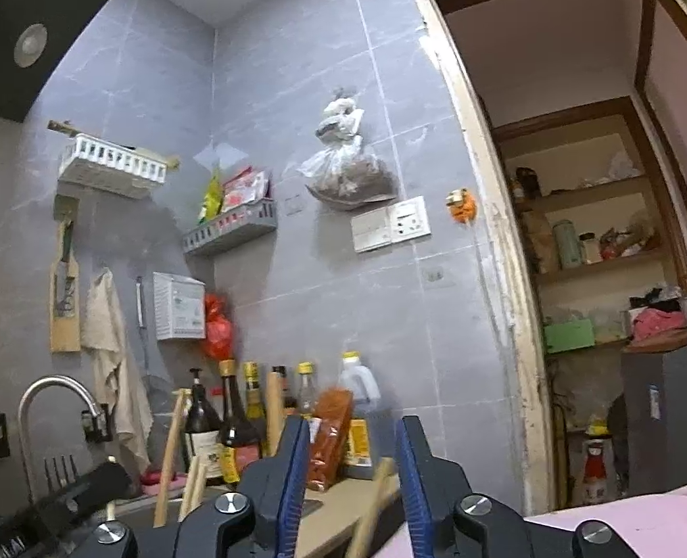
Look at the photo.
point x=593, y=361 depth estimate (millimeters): 1666
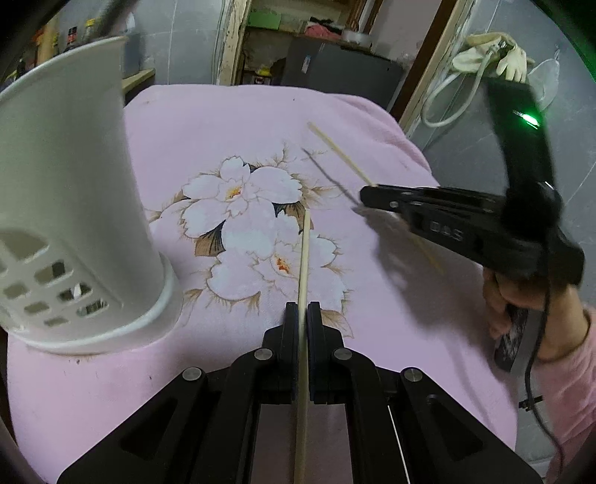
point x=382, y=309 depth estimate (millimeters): 149
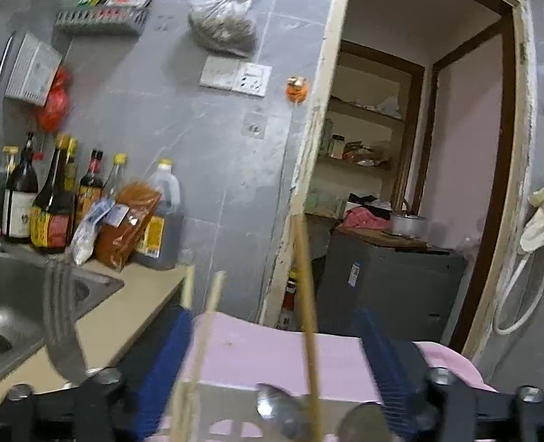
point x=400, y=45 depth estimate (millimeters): 1956
